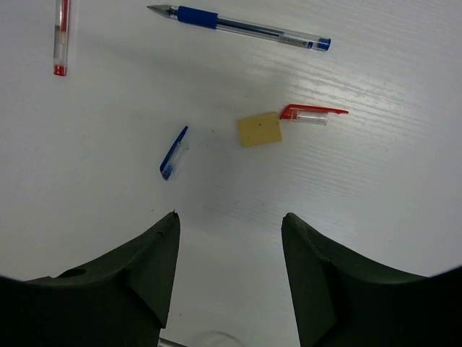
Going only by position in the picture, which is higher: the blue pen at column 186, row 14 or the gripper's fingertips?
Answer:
The blue pen at column 186, row 14.
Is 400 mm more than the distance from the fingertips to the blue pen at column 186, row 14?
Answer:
Yep.
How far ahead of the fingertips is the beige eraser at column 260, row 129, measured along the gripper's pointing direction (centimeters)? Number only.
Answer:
9.1
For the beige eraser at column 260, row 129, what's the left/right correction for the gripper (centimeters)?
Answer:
right: 2.3
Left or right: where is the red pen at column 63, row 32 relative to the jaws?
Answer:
left
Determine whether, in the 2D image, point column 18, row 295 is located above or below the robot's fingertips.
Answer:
Below.
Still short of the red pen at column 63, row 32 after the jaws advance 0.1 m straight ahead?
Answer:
Yep.
